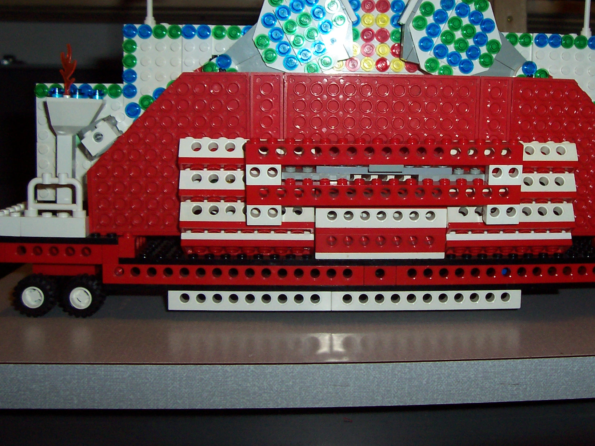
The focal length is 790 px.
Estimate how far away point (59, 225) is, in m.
0.38
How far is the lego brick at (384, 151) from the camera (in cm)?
36.5
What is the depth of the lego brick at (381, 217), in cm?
38.7
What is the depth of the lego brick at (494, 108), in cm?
39.5
